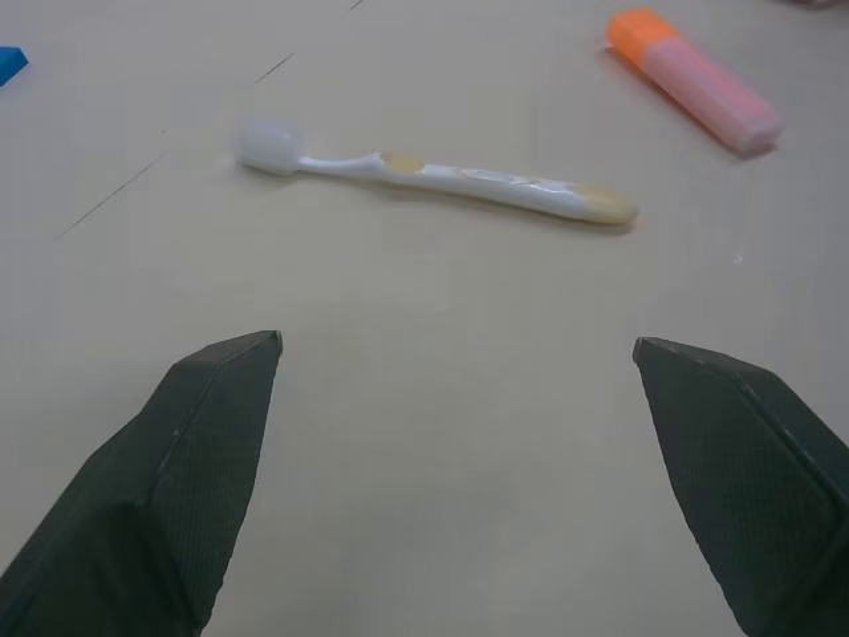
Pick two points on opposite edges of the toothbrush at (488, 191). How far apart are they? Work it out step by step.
Actual size ≈ 18.7 cm
Opposite edges: (238, 141), (632, 220)
Size in pixels = √((632 - 238)² + (220 - 141)²) = 402 px
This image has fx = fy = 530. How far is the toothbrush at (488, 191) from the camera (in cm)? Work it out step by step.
Distance = focal length × actual size / size in pixels = 530 × 18.7 / 402 = 24.7 cm
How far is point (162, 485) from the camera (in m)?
0.058
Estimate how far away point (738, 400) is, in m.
0.070
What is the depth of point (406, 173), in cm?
24.2
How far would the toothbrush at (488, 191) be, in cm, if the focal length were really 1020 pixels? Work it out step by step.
Distance = focal length × actual size / size in pixels = 1020 × 18.7 / 402 = 47.4 cm
